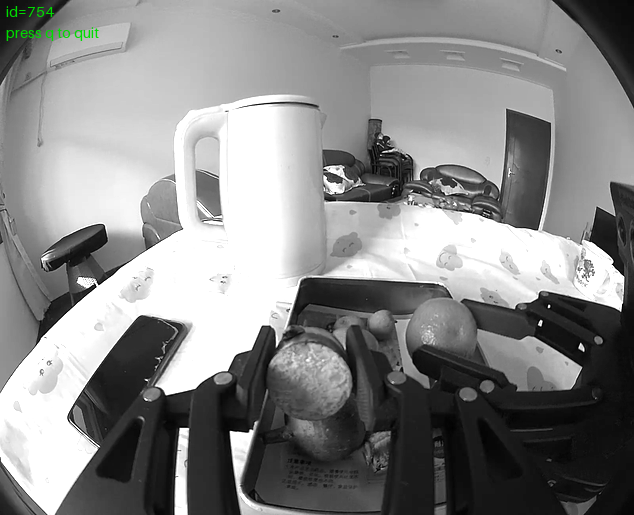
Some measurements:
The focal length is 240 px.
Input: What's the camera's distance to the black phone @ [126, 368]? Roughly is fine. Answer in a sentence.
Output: Relative to the camera, the black phone @ [126, 368] sits at a depth of 16 cm.
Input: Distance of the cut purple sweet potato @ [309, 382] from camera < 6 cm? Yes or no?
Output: no
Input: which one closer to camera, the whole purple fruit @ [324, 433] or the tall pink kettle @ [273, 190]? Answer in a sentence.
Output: Of the whole purple fruit @ [324, 433] and the tall pink kettle @ [273, 190], the shallower in depth is the whole purple fruit.
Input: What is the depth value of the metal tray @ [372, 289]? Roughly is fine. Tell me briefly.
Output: The camera depth at the metal tray @ [372, 289] is 23 cm.
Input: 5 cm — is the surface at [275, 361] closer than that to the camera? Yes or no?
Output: no
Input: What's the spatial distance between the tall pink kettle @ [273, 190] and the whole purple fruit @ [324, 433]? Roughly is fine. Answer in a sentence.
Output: The estimated distance from the whole purple fruit @ [324, 433] to the tall pink kettle @ [273, 190] is 23 cm.
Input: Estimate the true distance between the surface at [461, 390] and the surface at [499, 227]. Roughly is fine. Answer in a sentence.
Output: The direct distance between the surface at [461, 390] and the surface at [499, 227] works out to 47 cm.
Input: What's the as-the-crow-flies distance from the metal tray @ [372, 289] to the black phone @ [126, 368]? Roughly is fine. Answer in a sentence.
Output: Going straight from the metal tray @ [372, 289] to the black phone @ [126, 368] covers 25 cm.
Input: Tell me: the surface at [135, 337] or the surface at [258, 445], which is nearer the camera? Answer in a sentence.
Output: In the comparison between the surface at [135, 337] and the surface at [258, 445], the closer to the camera is the surface at [258, 445].
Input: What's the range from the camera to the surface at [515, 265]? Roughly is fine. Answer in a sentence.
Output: From the lens, the surface at [515, 265] is about 34 cm away.
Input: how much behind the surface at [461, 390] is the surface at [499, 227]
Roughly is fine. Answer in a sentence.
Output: Behind the surface at [461, 390], at a greater camera distance, sits the surface at [499, 227], by 31 cm.
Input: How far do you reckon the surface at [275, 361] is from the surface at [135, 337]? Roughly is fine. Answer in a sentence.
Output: The distance separating the surface at [275, 361] and the surface at [135, 337] is roughly 20 cm.
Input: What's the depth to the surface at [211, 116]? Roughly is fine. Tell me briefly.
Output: The surface at [211, 116] is at a depth of 21 cm.
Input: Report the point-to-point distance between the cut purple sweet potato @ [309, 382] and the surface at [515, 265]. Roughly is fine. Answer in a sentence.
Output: The distance separating the cut purple sweet potato @ [309, 382] and the surface at [515, 265] is roughly 47 cm.
